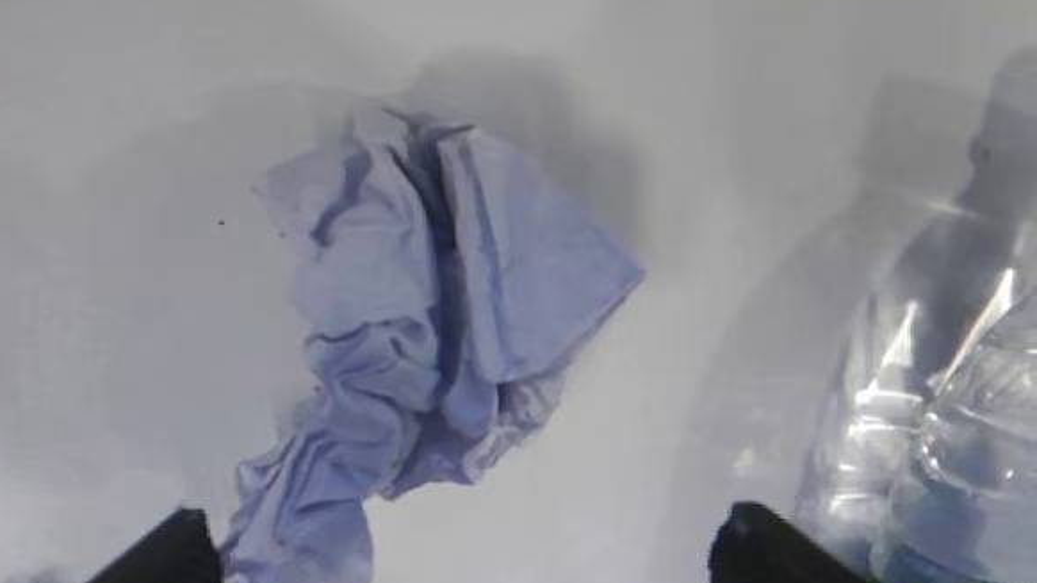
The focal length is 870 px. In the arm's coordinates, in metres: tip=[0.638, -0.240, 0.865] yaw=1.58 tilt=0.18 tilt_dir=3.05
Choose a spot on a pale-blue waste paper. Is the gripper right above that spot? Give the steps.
Pale-blue waste paper: pixel (453, 284)
Where the gripper would land: (456, 453)
Offset right in the image ≈ -0.001 m
Offset up in the image ≈ 0.029 m
Image right, in the arm's axes = (cos(yaw), sin(yaw)) = (cos(1.58), sin(1.58)) = (-0.009, 1.000)
Image up, in the arm's axes = (-sin(yaw), cos(yaw)) = (-1.000, -0.009)
Move = offset right · image right + offset up · image up = -0.001 · (-0.009, 1.000) + 0.029 · (-1.000, -0.009) = (-0.029, -0.001) m
Goal = tip + move = (0.638, -0.240) + (-0.029, -0.001) = (0.609, -0.241) m
Length of the move = √((-0.029)² + (-0.001)²) = 0.029 m
Lined up (within 0.02 m)? 0.029 ≥ 0.02, so no
